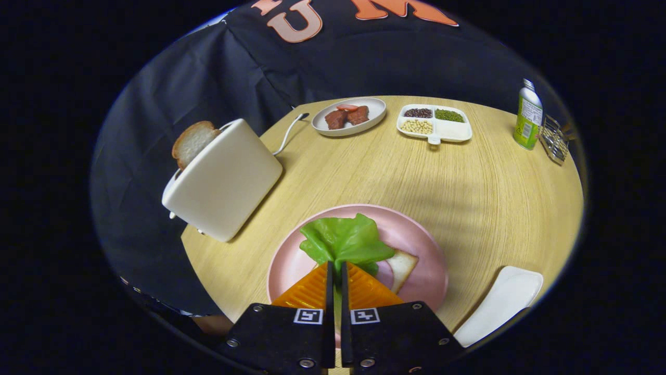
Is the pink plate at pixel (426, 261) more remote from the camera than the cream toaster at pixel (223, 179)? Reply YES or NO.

NO

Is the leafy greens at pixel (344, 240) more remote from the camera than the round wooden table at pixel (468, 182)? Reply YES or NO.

NO

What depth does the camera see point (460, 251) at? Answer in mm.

~149 mm

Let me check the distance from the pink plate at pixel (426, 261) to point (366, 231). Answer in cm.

~7.5 cm

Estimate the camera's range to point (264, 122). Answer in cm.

~88.8 cm

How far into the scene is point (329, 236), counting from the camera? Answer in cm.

~16.2 cm

